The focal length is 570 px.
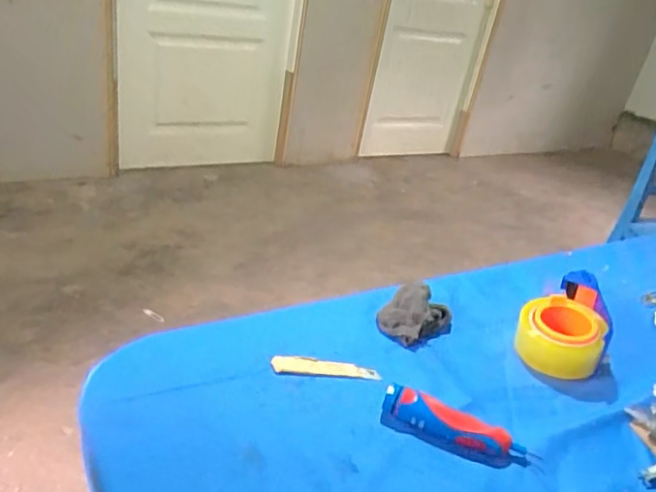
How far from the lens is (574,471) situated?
1.809 feet

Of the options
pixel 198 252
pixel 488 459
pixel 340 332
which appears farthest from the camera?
pixel 198 252

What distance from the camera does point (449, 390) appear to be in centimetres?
63.5

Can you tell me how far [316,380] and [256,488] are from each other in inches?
5.80

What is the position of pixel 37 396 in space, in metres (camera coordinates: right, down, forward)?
(-0.683, 0.355, 1.348)

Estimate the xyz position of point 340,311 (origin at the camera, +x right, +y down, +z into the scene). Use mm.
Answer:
(16, 84, 731)

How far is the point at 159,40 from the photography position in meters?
2.503

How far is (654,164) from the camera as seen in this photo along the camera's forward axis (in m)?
1.669

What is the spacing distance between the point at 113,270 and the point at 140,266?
85mm

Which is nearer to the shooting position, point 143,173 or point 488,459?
point 488,459

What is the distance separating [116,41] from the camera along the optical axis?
2.286 metres

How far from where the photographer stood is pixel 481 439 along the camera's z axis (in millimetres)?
554

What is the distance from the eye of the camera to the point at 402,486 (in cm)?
51.2

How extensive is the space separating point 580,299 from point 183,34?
2257mm

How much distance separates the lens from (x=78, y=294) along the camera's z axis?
170.9 centimetres

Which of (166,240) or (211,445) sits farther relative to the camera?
(166,240)

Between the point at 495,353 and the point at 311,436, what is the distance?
0.281 meters

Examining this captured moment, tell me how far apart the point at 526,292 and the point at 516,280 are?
3.2 cm

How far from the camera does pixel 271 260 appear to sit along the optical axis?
2.079 m

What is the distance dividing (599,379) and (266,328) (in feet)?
1.342

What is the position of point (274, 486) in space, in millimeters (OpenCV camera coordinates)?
(-46, 208, 494)

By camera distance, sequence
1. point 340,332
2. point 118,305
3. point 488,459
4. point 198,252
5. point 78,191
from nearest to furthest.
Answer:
point 488,459
point 340,332
point 118,305
point 198,252
point 78,191

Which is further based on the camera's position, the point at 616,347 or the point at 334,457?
the point at 616,347
